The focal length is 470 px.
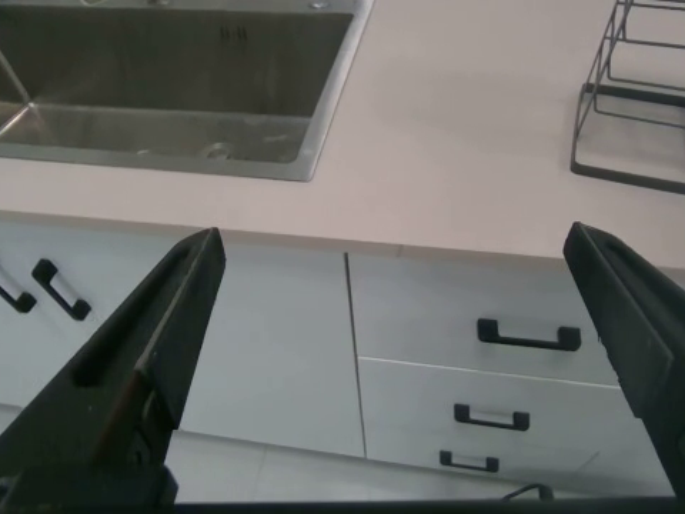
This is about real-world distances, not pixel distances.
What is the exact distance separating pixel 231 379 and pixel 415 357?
0.999 ft

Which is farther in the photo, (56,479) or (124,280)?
(124,280)

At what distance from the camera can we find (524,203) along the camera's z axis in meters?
0.427

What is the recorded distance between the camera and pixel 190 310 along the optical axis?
0.354 feet

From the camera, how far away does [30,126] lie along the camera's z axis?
0.873m

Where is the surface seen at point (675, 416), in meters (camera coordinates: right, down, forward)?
(0.062, 0.030, 0.084)

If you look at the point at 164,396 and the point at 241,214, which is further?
the point at 241,214

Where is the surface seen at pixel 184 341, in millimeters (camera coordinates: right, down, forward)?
(-35, 19, 104)

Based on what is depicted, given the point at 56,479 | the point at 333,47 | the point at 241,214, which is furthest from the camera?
the point at 333,47

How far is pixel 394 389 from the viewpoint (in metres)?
0.673

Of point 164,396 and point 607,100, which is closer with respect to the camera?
point 164,396

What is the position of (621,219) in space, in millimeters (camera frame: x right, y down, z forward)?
(252, -34, 411)

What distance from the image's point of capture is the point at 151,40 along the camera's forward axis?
79.0cm

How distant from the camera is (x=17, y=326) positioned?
0.690 meters

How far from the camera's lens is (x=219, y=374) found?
28.32 inches

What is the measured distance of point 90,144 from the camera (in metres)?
0.828

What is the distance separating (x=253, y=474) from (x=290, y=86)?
2.679 ft

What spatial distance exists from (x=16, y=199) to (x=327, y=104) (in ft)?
1.088

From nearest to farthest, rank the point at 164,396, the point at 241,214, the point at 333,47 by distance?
the point at 164,396 → the point at 241,214 → the point at 333,47

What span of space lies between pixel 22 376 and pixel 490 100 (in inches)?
36.04

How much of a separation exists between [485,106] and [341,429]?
23.43 inches

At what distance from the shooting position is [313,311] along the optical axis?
20.95 inches

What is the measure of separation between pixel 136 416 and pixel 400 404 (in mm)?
674
